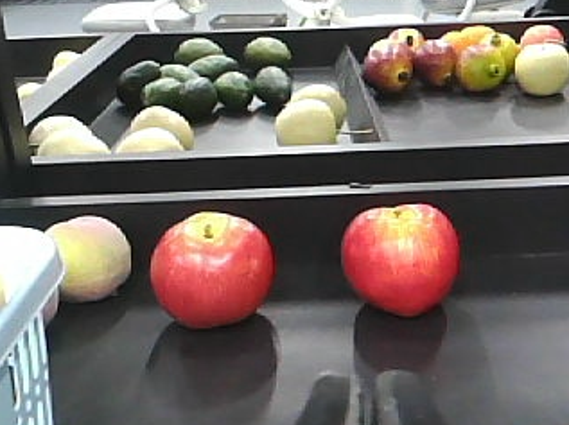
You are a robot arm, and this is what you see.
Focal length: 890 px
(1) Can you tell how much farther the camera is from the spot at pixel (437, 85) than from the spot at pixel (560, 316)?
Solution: 72.5 cm behind.
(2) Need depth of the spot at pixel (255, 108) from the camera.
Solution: The camera is 137.7 cm from the spot at pixel (255, 108).
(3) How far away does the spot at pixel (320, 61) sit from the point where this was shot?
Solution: 161.8 cm, roughly.
